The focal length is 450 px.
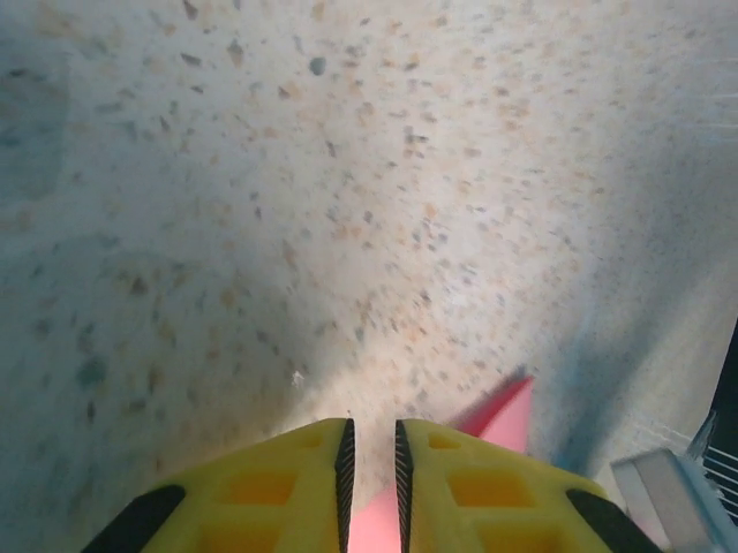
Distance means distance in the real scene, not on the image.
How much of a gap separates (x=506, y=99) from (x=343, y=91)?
5.6cm

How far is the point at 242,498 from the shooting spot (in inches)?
2.68

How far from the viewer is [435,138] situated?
105mm

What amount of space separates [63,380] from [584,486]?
0.077 m

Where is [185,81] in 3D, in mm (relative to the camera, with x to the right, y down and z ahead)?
(-27, -29, 66)

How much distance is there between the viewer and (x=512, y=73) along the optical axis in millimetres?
118

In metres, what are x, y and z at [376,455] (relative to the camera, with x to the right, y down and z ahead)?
(0.002, 0.049, 0.121)

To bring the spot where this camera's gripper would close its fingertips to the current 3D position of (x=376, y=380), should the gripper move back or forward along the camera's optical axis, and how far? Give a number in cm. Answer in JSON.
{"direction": "forward", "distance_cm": 2.0}

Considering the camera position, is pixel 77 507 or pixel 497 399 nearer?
pixel 77 507

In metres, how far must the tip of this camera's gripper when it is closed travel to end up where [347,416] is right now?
0.018

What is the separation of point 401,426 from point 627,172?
0.165 m

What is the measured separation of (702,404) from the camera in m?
0.525

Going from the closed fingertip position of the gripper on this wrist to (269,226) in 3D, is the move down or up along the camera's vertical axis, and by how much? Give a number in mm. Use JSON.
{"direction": "up", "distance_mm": 43}

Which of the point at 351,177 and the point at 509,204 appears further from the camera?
the point at 509,204

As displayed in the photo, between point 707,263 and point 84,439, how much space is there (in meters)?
0.413

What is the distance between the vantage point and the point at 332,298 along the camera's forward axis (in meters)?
0.096

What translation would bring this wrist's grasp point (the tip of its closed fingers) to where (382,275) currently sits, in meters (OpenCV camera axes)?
(0.002, -0.034, 0.012)

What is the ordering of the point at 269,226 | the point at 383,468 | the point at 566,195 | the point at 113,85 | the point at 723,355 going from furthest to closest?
1. the point at 723,355
2. the point at 566,195
3. the point at 383,468
4. the point at 269,226
5. the point at 113,85

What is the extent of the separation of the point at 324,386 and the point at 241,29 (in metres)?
0.072

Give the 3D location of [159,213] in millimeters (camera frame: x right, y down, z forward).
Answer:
(-32, -10, 69)

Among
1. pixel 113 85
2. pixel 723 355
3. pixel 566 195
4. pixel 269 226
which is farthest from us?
pixel 723 355

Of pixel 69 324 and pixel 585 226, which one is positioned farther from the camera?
pixel 585 226

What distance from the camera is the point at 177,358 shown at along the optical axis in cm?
7.7

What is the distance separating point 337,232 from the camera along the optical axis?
0.305ft

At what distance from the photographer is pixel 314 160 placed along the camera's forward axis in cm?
8.5

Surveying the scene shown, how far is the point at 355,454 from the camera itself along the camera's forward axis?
0.115m

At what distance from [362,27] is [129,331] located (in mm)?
68
